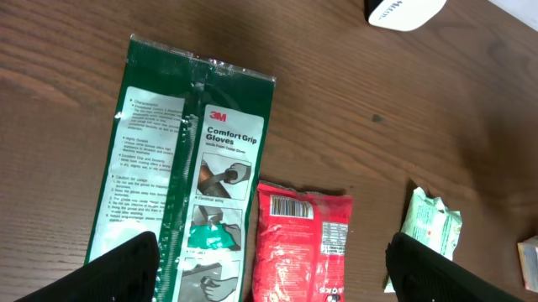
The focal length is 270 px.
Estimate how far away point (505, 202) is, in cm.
43.5
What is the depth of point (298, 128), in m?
0.308
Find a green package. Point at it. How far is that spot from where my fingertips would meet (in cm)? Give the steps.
Where the fingertips would meet: at (268, 248), depth ≈ 9.5 cm
Green package: at (191, 117), depth ≈ 25.2 cm
Ahead = object depth − fingertip depth = 25.2 − 9.5 = 15.7 cm
Right of the fingertips ≈ -7.3 cm
Down from the fingertips ≈ -6.5 cm
Total distance = √(ahead² + right² + down²) = √(15.7² + (-7.3)² + (-6.5)²) = 18.5 cm
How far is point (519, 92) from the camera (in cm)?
47.8
